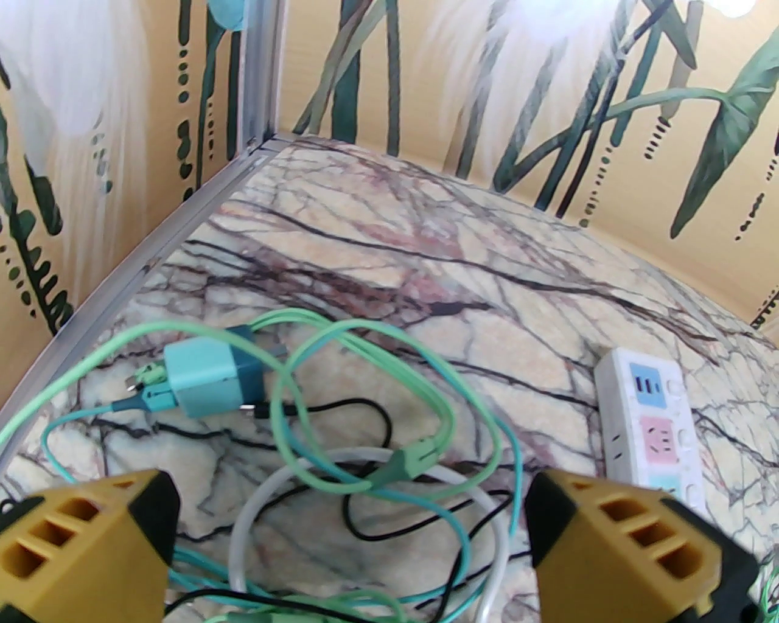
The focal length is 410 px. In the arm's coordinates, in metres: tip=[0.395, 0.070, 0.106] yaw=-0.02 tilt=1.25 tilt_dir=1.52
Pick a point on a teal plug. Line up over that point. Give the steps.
Teal plug: pixel (201, 378)
Going straight down, the gripper lands at: (312, 546)
Gap right in the image ≈ -0.053 m
Gap up in the image ≈ 0.064 m
Image right, in the arm's axes = (cos(yaw), sin(yaw)) = (cos(-0.02), sin(-0.02)) = (1.000, -0.020)
Image up, in the arm's axes = (-sin(yaw), cos(yaw)) = (0.020, 1.000)
Move = gap right × image right + gap up × image up = -0.053 × (1.000, -0.020) + 0.064 × (0.020, 1.000) = (-0.052, 0.065) m
Goal = tip + move = (0.395, 0.070) + (-0.052, 0.065) = (0.343, 0.135) m
Length of the move = √((-0.052)² + 0.065²) = 0.083 m
Lined up already (within 0.02 m)? 0.083 ≥ 0.02, so no
